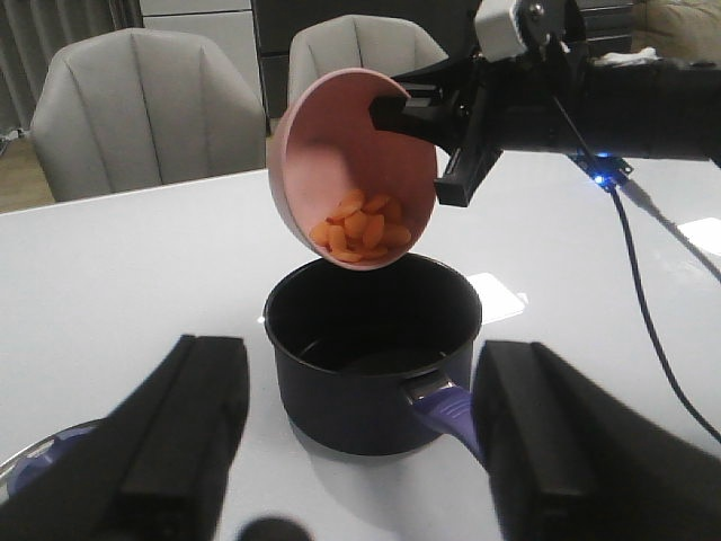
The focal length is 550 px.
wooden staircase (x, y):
no wooden staircase in view
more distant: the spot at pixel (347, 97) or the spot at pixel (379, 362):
the spot at pixel (379, 362)
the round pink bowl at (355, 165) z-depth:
41.3 centimetres
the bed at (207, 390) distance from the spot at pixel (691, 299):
bed not visible
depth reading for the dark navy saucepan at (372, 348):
50.8 centimetres
